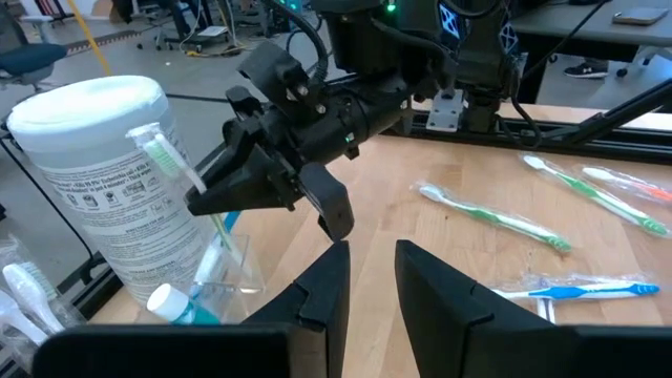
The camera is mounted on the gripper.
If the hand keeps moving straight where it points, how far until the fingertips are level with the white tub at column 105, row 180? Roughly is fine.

Still 139mm.

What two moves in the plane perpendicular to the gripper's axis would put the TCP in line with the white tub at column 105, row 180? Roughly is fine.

The gripper should go 182mm to the left and 21mm down.

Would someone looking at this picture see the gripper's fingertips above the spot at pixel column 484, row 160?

No.

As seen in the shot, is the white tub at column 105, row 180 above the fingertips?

Yes.

